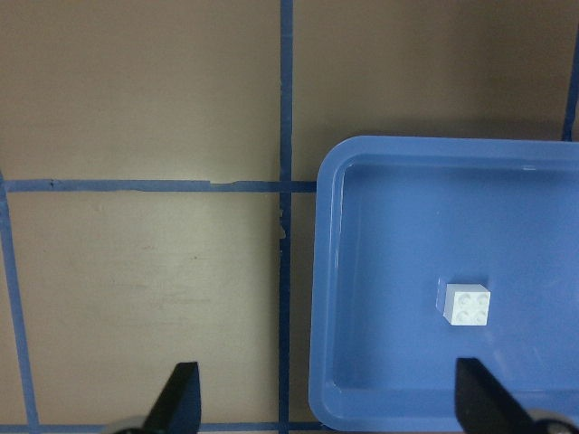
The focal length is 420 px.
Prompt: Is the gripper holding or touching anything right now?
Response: No, the gripper doesn't appear to be holding or touching anything.

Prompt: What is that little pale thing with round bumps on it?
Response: It's a small toy building brick with four studs showing.

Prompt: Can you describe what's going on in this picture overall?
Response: The camera looks down on a tan surface marked into a grid with blue lines that look like tape. A blue tray sits on the right with a small whitish toy brick inside it. Two dark gripper fingers show at the bottom edge of the view.

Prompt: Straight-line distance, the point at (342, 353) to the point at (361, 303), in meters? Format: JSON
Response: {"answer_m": 0.053}

